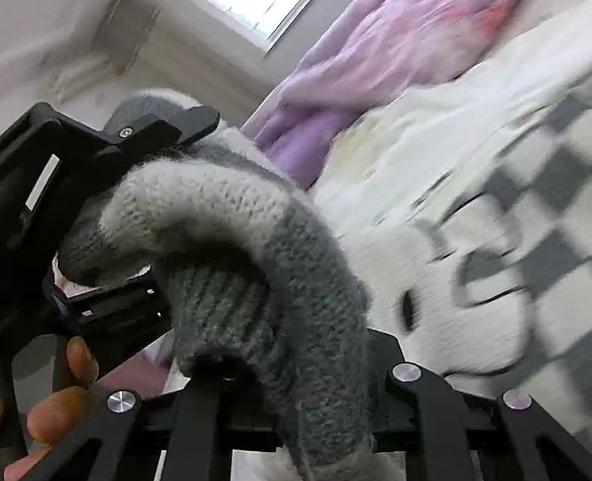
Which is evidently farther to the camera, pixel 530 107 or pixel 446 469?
pixel 530 107

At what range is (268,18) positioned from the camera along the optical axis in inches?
107.83

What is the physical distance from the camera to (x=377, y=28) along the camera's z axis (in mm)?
676

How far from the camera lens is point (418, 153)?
47.2 cm

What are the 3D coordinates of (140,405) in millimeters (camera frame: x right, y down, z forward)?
(-35, 37, 69)

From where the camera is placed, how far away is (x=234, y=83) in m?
2.913

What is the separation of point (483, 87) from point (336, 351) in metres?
0.499

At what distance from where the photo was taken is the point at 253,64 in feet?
9.492

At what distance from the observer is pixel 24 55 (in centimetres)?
184.8

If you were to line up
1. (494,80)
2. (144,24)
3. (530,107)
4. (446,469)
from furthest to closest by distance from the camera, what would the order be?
(144,24)
(494,80)
(530,107)
(446,469)

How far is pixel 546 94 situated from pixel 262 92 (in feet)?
9.641

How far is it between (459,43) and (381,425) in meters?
0.621

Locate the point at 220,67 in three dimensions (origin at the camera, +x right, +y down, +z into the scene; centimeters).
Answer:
(-68.2, -149.7, 282.7)

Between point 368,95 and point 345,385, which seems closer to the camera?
point 345,385

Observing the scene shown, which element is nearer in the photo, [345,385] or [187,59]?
[345,385]

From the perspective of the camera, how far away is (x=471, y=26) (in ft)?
1.550

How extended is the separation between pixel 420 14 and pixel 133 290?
70.2 centimetres

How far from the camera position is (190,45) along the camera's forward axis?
2.716 meters

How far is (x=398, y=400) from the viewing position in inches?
2.99

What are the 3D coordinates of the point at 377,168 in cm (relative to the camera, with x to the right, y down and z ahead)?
(12.9, -11.4, 55.3)

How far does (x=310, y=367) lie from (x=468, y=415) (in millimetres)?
38

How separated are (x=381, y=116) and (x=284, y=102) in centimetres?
50.0

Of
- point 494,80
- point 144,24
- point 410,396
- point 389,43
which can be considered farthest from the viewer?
point 144,24
